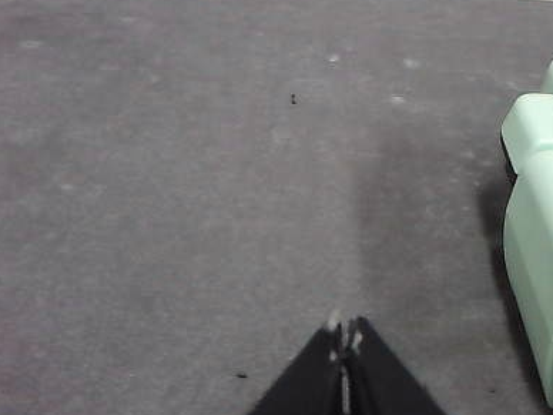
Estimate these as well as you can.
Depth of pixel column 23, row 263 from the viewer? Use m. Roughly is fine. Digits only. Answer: 0.31
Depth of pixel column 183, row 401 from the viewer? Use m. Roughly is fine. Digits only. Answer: 0.25
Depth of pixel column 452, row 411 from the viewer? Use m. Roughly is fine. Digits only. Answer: 0.25
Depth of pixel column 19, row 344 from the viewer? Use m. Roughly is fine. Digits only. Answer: 0.27
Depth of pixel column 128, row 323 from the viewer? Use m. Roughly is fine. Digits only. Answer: 0.28
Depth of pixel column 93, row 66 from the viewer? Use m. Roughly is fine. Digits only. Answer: 0.49
